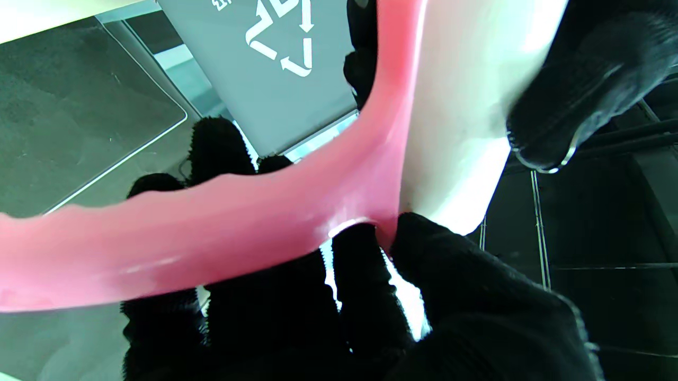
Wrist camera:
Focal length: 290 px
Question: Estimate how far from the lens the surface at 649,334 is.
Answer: 2.12 m or so.

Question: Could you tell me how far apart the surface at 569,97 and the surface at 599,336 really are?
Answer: My estimate is 3.30 m.

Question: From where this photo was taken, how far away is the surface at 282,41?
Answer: It's roughly 0.30 m from the lens.

